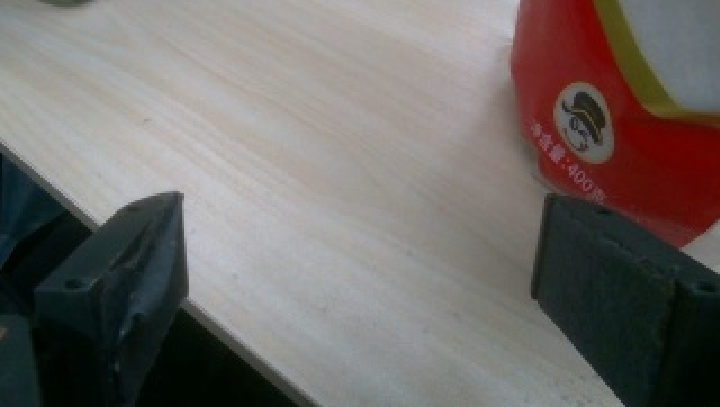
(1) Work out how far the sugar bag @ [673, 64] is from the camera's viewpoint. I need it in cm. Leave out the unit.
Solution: 11.2
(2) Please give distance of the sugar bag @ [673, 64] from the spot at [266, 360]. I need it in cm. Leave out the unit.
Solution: 12.2
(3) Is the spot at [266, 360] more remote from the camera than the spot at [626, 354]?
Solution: Yes.
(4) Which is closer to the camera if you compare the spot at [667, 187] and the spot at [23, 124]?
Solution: spot at [667, 187]
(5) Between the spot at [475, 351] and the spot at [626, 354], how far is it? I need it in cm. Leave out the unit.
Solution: 6.3
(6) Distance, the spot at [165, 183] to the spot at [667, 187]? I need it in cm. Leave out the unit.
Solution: 14.7
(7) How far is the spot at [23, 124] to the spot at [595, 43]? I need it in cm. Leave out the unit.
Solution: 19.1
